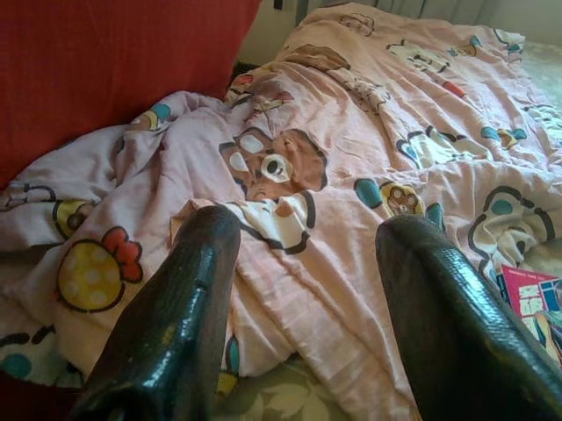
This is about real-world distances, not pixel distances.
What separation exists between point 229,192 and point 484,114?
626 mm

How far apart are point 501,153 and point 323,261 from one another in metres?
0.47

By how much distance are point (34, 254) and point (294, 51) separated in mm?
807

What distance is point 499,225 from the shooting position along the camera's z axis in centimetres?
49.1

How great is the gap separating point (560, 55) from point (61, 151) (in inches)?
58.10

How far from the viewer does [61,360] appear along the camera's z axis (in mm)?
337

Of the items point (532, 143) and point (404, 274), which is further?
point (532, 143)

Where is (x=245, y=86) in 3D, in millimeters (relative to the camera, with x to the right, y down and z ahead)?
(-88, -298, 860)

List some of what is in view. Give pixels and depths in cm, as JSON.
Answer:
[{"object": "blanket", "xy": [291, 167], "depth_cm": 54.6}]

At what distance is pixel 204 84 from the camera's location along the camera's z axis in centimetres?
66.5

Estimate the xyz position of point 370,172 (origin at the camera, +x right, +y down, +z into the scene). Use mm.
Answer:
(140, -58, 563)

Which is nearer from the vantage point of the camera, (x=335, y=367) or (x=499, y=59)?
(x=335, y=367)

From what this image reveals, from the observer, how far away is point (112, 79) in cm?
41.2

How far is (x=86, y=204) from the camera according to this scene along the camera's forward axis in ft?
1.21

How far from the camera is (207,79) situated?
26.10 inches

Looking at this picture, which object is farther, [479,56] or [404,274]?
[479,56]

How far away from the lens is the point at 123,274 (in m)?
0.32

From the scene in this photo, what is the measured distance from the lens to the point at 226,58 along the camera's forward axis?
0.67 metres
